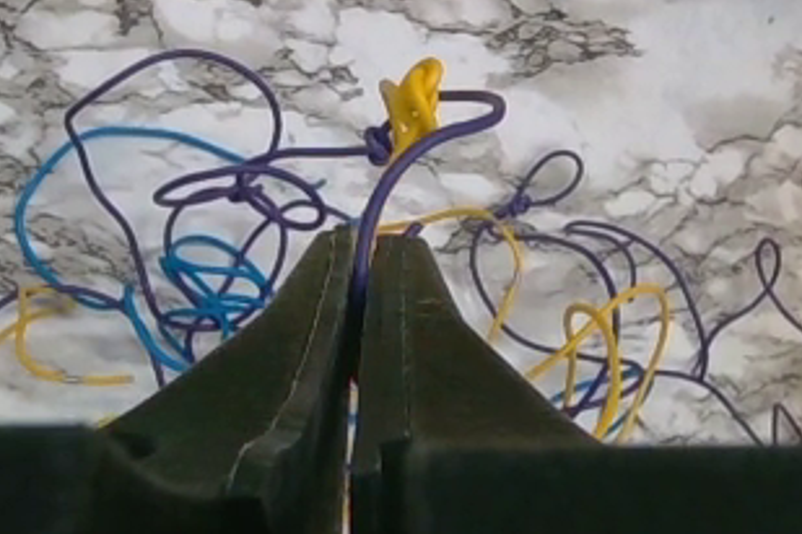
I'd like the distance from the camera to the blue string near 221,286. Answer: Approximately 282 mm.
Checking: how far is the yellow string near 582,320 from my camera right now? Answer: Approximately 340 mm.
